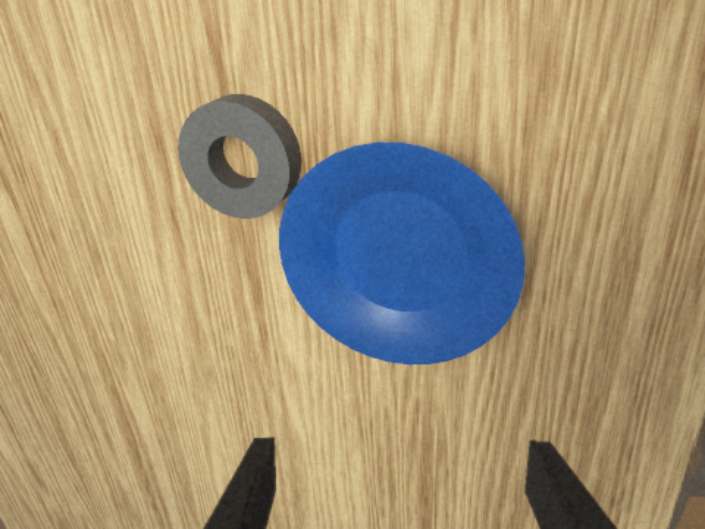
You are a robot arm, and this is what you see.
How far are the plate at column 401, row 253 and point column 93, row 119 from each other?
0.216 m
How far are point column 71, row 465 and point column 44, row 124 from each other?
0.365 m
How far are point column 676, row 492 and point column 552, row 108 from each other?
0.276 m
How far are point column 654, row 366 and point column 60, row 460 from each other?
0.554 m
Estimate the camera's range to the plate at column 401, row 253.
0.339 m
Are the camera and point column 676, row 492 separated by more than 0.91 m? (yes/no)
no
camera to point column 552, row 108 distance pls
0.278 m
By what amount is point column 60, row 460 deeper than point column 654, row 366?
0.246 m
